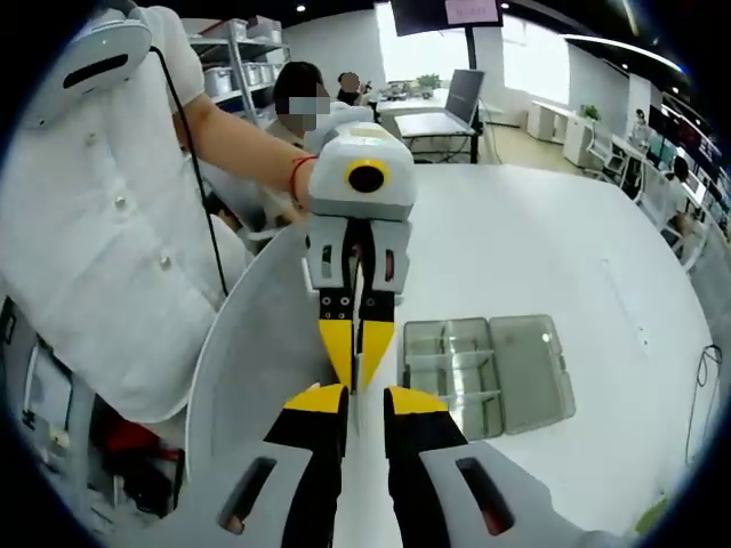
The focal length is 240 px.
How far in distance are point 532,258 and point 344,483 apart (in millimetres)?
507

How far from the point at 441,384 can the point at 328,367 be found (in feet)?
0.524

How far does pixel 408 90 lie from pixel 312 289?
3229 mm

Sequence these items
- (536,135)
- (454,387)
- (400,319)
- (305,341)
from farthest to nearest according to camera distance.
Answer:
(536,135)
(400,319)
(305,341)
(454,387)

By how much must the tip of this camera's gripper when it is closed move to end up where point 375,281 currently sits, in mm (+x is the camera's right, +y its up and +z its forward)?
(2, 61, 40)

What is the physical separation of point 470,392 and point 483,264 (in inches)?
9.59

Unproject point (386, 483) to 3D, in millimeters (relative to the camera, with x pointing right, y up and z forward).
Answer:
(25, -246, 215)

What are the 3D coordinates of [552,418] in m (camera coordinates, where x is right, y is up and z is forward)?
(0.234, -0.174, 0.199)

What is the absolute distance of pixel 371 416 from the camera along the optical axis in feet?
0.918

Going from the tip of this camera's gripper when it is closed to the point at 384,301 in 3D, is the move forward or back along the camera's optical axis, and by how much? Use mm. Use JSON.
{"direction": "forward", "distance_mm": 37}

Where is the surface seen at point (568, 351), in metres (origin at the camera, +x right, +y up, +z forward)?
(0.321, -0.113, 0.272)

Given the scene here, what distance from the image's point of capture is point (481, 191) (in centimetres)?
58.8

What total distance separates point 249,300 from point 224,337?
58 mm

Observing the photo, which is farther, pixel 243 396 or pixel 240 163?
pixel 240 163

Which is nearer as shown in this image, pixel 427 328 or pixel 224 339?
pixel 224 339

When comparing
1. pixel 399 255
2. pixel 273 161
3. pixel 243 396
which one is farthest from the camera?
pixel 273 161

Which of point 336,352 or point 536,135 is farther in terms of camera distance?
point 536,135

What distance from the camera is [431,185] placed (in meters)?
0.636

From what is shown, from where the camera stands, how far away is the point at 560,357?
0.807 feet

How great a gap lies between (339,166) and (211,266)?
0.182 metres

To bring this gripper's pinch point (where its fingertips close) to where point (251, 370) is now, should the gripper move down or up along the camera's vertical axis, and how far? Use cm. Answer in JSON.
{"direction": "down", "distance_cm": 4.4}

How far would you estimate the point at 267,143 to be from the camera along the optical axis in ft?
0.795

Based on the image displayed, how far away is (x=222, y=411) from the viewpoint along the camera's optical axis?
191 millimetres

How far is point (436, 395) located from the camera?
0.283 m

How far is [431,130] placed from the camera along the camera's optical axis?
706mm

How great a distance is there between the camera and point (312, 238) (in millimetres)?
172

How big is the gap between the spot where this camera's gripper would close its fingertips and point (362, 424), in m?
0.194
